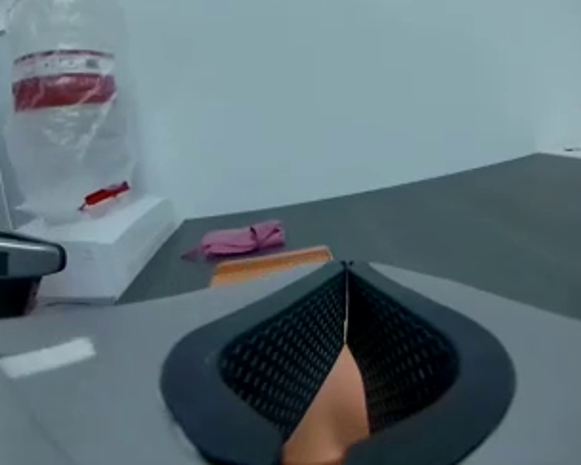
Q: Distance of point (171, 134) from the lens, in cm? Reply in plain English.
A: Somewhere near 69.6 cm.
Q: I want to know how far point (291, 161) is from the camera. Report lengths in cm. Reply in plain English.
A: Close to 72.8 cm.
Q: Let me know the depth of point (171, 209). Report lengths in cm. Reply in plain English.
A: Approximately 69.9 cm.
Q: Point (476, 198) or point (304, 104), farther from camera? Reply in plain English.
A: I'd go with point (304, 104).
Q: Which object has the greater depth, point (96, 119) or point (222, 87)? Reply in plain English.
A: Point (222, 87), by depth.
